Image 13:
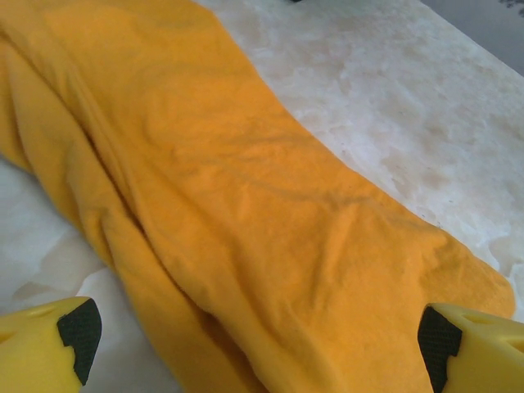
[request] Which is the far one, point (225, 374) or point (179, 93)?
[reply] point (179, 93)
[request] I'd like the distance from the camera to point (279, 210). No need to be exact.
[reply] 20 centimeters
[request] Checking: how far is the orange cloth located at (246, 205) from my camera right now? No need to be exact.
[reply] 19 centimeters
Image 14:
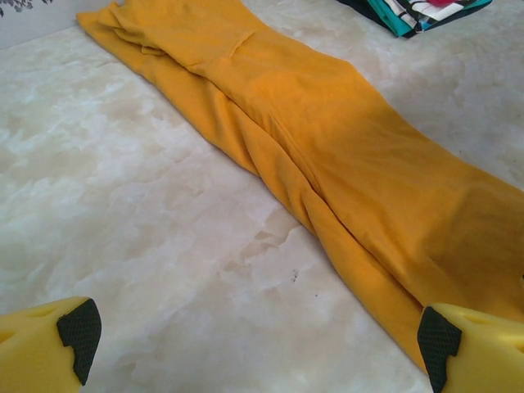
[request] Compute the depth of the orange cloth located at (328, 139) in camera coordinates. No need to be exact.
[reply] 31 centimeters
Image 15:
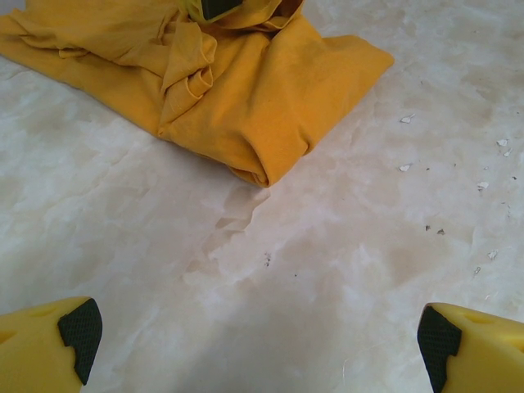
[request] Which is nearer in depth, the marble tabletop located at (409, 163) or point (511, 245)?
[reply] point (511, 245)
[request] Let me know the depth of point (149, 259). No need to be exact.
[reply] 22 centimeters
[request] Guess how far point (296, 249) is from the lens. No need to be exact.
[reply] 22 centimeters
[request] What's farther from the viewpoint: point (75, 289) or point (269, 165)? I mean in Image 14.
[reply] point (269, 165)
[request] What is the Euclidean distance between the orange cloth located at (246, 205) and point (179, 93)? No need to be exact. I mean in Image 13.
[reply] 9 centimeters
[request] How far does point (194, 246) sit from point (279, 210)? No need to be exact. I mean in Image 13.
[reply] 6 centimeters
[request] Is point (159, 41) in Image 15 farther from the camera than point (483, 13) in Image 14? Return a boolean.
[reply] false
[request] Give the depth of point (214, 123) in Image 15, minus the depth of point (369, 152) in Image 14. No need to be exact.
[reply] -8 centimeters
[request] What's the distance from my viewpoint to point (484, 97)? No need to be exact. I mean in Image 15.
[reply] 28 centimeters
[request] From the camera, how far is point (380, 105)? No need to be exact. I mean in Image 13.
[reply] 31 centimeters
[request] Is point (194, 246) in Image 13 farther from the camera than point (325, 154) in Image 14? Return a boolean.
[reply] false
